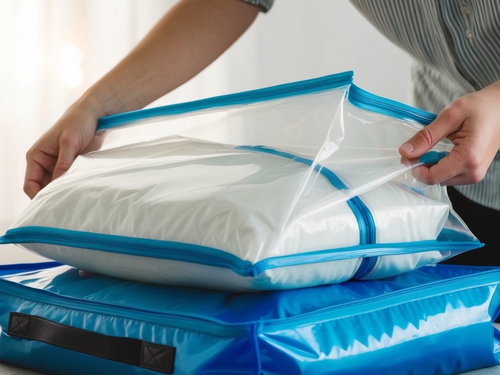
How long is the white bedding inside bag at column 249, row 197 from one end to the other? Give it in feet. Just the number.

1.6

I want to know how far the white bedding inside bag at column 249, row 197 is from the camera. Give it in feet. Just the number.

3.9

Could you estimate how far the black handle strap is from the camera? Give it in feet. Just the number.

4.1

